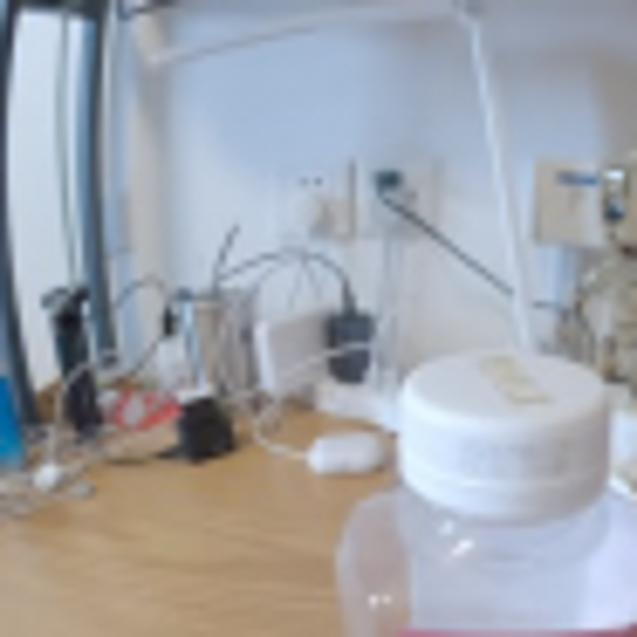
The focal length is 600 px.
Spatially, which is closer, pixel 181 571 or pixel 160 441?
pixel 181 571

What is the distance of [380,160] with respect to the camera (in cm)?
61.0

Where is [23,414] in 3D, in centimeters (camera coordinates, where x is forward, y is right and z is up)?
(57.8, -32.1, -8.1)

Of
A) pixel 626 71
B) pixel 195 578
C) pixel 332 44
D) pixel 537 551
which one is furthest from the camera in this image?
pixel 332 44

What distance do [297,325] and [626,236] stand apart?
301mm

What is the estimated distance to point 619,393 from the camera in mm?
404

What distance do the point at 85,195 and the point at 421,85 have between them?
1.331ft

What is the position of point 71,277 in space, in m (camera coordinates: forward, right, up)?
(0.736, -0.327, 0.067)

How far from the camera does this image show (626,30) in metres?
0.504

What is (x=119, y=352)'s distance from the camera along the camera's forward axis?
2.482 ft

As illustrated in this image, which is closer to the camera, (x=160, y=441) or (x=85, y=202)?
(x=160, y=441)

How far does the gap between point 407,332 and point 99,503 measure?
35.9cm

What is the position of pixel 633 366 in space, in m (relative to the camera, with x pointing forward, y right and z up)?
(0.450, 0.260, -0.033)

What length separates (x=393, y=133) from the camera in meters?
0.600

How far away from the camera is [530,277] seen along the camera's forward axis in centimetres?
57.7

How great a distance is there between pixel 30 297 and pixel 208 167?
0.334 m

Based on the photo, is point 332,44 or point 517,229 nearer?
point 517,229

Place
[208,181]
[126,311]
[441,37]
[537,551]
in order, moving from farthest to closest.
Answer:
[126,311] > [208,181] > [441,37] > [537,551]

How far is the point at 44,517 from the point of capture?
1.459 feet

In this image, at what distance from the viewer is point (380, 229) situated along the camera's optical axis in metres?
0.625

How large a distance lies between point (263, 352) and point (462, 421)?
18.52 inches

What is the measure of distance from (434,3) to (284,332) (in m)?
0.330

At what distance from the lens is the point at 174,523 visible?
0.411 meters
